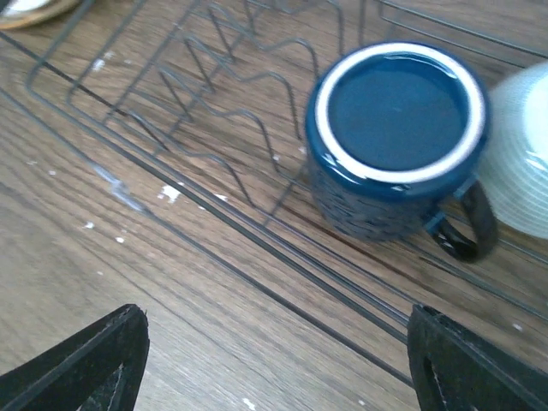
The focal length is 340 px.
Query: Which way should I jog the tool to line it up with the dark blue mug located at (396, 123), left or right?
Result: Right.
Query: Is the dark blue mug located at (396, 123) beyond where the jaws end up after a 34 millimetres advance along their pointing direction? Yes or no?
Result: Yes.
